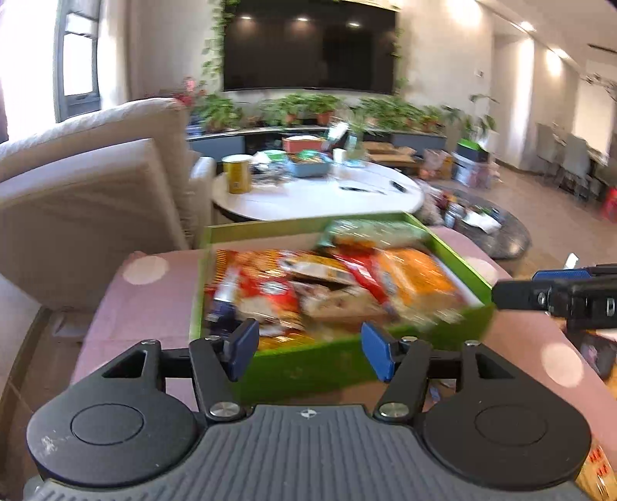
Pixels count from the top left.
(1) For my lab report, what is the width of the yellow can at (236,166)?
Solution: 7.9 cm
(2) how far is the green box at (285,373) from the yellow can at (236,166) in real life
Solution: 80.6 cm
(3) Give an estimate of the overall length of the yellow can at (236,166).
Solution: 13.3 cm
